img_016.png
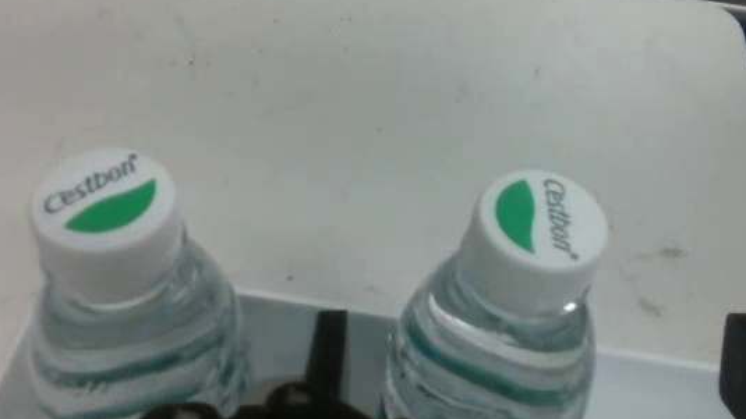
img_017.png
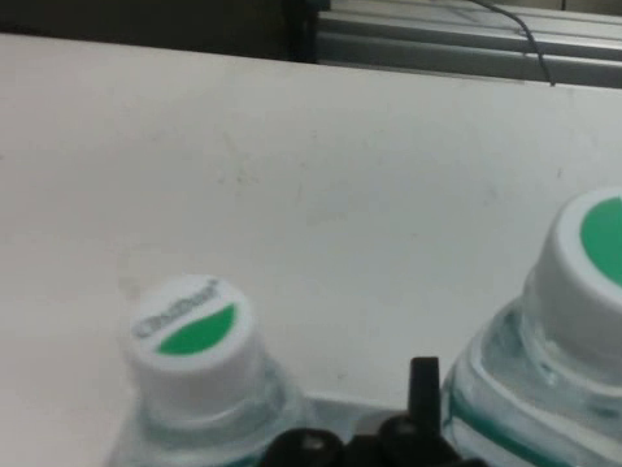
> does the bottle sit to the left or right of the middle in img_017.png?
left
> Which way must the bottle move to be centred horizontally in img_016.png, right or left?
left
